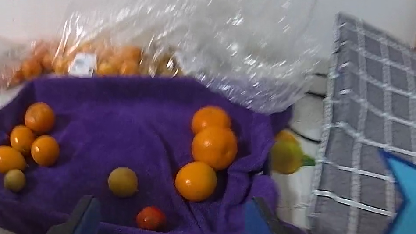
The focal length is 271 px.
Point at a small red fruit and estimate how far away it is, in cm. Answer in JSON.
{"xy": [150, 218], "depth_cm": 20.2}
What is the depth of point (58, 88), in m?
0.360
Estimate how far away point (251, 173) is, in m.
0.234
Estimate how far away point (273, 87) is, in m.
0.279
